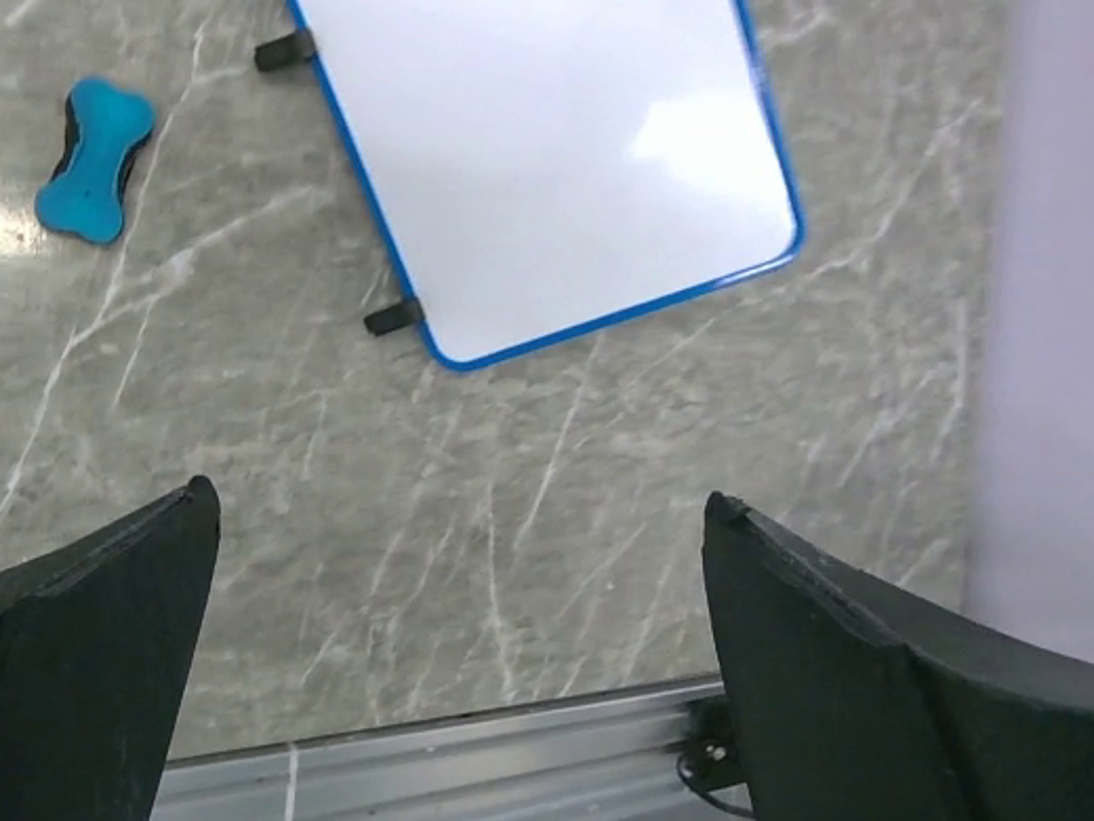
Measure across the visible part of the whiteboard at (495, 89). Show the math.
Real size ≈ 20.7 cm
Opposite edges: (346, 139), (740, 9)
Size in the image = √((740 - 346)² + (139 - 9)²) = 415 px
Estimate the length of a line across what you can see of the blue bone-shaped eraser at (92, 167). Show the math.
Real size ≈ 7.0 cm
Opposite edges: (73, 232), (117, 89)
Size in the image = √((117 - 73)² + (232 - 89)²) = 150 px
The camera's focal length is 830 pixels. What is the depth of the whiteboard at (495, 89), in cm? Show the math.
Distance = focal length × real size / size in the image = 830 × 20.7 / 415 = 41.4 cm
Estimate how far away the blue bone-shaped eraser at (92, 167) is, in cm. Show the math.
Distance = focal length × real size / size in the image = 830 × 7.0 / 150 = 38.7 cm
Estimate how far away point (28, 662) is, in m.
0.09
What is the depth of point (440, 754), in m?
0.51
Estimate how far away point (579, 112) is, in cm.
41.8
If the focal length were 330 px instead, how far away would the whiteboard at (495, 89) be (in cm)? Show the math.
Distance = focal length × real size / size in the image = 330 × 20.7 / 415 = 16.5 cm
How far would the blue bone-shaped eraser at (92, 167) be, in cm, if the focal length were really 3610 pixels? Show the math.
Distance = focal length × real size / size in the image = 3610 × 7.0 / 150 = 168.5 cm
